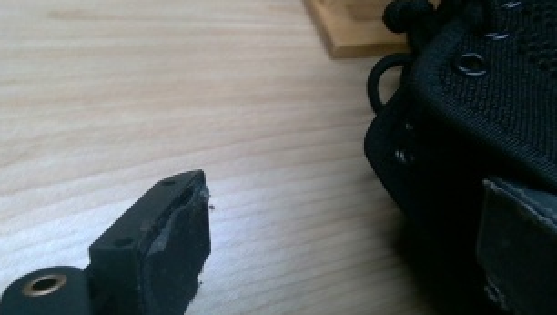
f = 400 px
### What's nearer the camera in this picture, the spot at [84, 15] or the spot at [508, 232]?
the spot at [508, 232]

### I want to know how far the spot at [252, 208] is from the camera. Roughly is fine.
about 17 cm

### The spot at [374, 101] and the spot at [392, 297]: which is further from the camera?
the spot at [374, 101]

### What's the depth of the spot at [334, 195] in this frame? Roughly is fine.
about 18 cm

